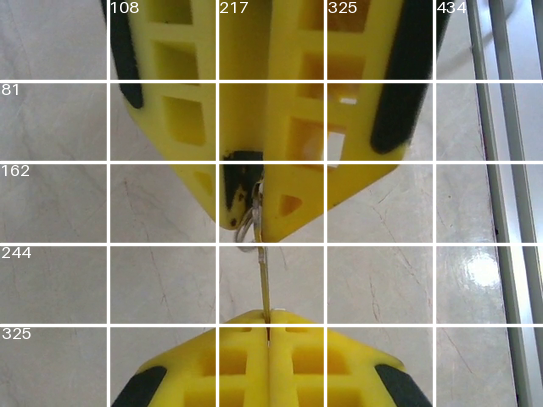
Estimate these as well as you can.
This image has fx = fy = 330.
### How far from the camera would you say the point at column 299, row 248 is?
25.4cm.

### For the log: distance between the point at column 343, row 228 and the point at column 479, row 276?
10.5cm.

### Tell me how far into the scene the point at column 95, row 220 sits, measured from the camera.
26.9cm.

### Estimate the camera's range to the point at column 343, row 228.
25.2cm.

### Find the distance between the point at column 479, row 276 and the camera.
24.1cm.

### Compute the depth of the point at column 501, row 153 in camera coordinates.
24.2cm.

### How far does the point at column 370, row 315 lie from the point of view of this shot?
24.8cm.

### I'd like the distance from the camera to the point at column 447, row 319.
24.3cm.

